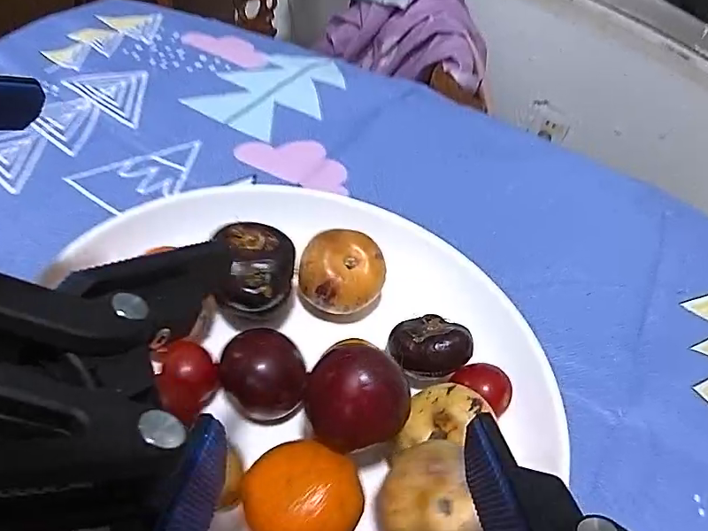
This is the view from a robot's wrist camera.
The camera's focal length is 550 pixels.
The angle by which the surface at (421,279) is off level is 40°.
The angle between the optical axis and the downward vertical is 43°.
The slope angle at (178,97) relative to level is 0°.
